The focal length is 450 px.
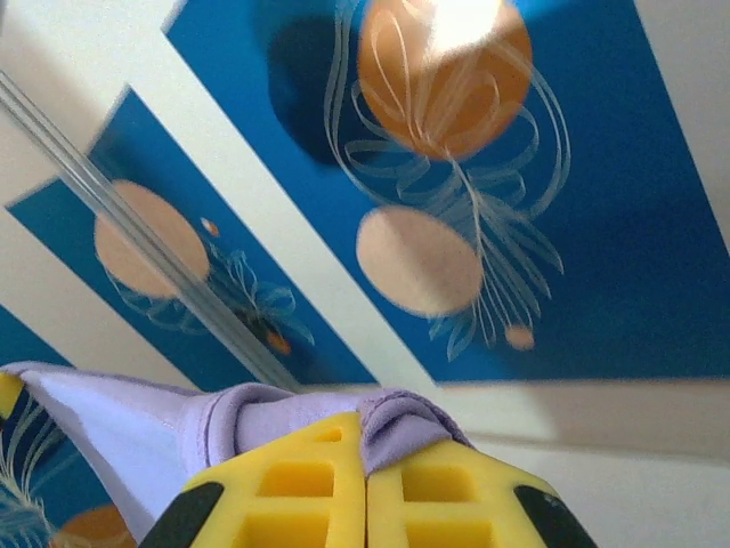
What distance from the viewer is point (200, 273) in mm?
862

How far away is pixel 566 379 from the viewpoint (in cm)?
56.9

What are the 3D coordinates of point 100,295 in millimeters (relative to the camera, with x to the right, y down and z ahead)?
(-462, 37, 784)

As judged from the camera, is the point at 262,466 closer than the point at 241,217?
Yes

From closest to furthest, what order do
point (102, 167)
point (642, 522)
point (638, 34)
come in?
1. point (638, 34)
2. point (642, 522)
3. point (102, 167)

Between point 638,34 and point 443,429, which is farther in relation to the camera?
point 638,34

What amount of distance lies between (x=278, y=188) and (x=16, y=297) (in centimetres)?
47.5

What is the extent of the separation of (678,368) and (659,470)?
16.4 centimetres

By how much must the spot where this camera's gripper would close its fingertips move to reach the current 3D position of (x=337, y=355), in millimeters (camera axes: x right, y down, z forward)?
(-48, 115, 726)

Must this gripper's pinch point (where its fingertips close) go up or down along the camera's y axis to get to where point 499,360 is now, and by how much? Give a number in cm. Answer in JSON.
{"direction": "down", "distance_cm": 8.3}

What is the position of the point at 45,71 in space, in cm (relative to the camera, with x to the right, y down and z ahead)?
(-48.3, -30.8, 67.4)

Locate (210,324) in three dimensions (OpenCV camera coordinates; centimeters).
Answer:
(-30.7, 10.2, 90.1)

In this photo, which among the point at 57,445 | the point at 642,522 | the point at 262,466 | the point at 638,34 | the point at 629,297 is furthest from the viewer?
the point at 57,445

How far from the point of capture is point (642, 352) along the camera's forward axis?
1.581 feet

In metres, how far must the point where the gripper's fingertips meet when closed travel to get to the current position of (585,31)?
0.346

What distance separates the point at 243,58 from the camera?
1.583 ft

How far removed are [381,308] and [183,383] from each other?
445 millimetres

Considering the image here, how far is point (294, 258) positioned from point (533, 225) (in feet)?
1.187

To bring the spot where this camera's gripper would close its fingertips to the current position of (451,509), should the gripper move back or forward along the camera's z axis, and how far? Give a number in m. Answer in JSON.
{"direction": "back", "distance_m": 0.035}

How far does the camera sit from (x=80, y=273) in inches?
30.27

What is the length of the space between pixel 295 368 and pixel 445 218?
1.862 ft

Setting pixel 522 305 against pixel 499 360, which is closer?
pixel 522 305

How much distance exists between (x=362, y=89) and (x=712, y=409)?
0.508 meters

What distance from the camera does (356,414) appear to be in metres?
0.087

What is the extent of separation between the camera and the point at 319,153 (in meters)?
0.519

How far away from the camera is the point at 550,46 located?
1.104 ft

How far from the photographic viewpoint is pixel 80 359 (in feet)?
2.447
